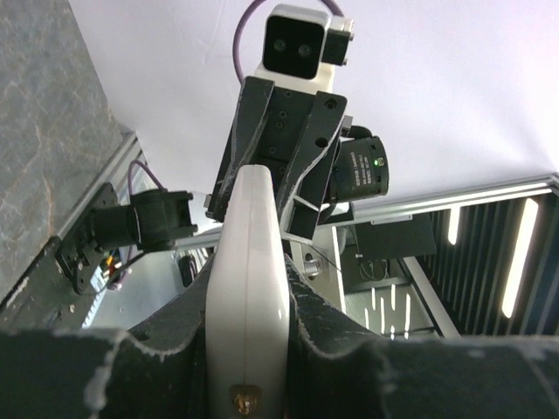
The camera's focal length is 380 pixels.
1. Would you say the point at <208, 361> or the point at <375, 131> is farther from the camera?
the point at <375, 131>
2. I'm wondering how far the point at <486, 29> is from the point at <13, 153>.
81.4 cm
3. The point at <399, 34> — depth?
72.6 cm
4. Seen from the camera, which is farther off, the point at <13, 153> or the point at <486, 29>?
the point at <486, 29>
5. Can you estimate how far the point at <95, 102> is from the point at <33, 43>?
15.8 cm
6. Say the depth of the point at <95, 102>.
63.1 cm
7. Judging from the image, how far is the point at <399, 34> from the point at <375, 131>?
19.4 cm
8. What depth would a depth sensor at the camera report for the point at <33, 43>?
47.7 cm
